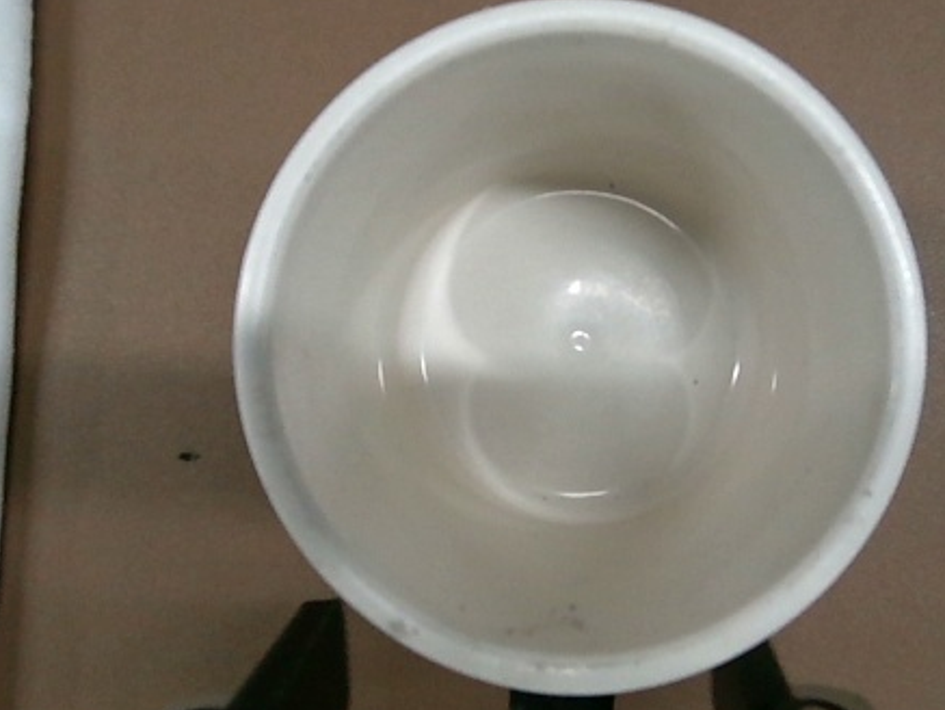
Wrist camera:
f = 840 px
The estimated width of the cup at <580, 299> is 9.8 centimetres.
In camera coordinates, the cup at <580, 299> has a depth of 20.0 centimetres.
